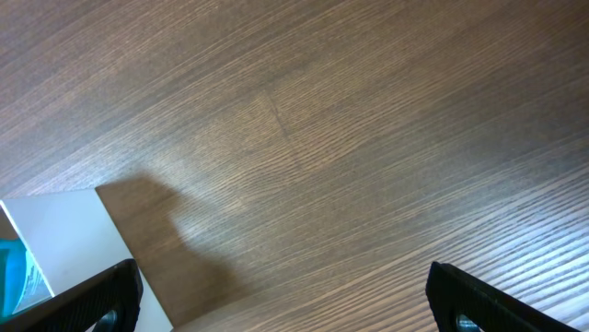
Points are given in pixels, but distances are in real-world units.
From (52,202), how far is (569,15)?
1.737ft

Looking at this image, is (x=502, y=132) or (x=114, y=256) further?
(x=114, y=256)

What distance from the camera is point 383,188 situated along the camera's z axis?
308 mm

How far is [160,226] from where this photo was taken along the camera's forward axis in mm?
337

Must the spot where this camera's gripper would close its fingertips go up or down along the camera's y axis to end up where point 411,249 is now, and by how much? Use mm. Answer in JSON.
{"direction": "down", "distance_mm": 52}

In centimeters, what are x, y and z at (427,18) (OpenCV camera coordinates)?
(13.8, -14.8, 30.1)

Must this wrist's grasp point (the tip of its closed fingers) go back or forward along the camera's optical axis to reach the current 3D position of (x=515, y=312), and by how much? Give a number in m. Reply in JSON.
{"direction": "back", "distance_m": 0.032}

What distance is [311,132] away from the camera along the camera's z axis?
12.42 inches

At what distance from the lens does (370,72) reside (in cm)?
30.8

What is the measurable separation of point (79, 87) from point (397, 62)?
1.177ft

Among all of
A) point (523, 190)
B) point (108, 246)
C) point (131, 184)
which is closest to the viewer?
point (523, 190)

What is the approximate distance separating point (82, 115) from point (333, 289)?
34.7 centimetres

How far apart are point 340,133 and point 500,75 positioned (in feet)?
0.546

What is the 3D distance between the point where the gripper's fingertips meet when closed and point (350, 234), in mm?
229

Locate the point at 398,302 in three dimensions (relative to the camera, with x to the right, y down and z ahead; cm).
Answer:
(11.1, 14.2, 30.8)

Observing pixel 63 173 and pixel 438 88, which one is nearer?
pixel 438 88

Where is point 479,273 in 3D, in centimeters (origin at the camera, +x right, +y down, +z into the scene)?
(18.9, 10.9, 29.9)

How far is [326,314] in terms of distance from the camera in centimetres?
31.7

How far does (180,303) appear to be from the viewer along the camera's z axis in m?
0.335

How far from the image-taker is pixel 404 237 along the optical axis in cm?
30.6

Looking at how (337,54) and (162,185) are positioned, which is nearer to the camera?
(337,54)

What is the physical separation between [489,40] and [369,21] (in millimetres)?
119

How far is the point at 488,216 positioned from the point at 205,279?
0.305m

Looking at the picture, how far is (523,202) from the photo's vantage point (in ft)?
0.961

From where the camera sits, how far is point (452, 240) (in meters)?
0.301

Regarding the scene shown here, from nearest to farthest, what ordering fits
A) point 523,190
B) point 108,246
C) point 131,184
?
point 523,190 → point 108,246 → point 131,184

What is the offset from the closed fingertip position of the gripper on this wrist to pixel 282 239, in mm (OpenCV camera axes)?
(-10, 45, 226)
